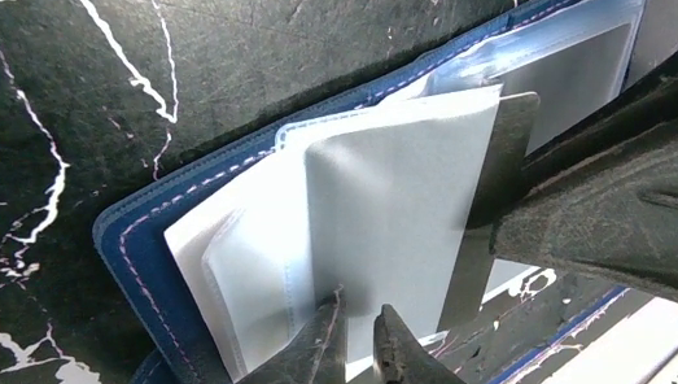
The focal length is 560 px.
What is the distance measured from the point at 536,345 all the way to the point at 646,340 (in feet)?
1.012

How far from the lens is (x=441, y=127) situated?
0.125m

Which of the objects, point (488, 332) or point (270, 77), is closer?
point (270, 77)

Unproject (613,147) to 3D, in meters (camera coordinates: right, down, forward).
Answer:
(0.066, -0.011, 0.132)

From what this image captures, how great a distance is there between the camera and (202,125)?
0.100 metres

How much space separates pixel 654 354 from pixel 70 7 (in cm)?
72.5

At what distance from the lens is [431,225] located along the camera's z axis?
141 mm

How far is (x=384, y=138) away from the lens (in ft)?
0.390

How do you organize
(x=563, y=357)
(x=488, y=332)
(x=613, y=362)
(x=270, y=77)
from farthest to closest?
(x=613, y=362)
(x=563, y=357)
(x=488, y=332)
(x=270, y=77)

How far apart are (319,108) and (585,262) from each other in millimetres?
75

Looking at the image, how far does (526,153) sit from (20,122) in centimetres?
12.0

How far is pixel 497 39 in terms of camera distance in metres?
0.123

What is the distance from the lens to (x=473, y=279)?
0.545 ft

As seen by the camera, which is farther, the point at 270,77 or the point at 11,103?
the point at 270,77

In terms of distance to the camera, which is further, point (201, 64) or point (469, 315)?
point (469, 315)

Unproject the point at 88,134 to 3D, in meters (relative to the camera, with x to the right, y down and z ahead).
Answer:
(-0.038, -0.009, 0.089)

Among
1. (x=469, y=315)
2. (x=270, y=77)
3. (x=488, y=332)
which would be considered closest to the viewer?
(x=270, y=77)

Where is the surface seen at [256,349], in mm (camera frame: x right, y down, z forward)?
(-20, 37, 131)

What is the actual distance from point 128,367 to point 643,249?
0.121 m

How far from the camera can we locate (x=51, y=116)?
3.31 inches

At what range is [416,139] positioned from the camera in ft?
0.404

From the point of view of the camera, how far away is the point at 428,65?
118 mm
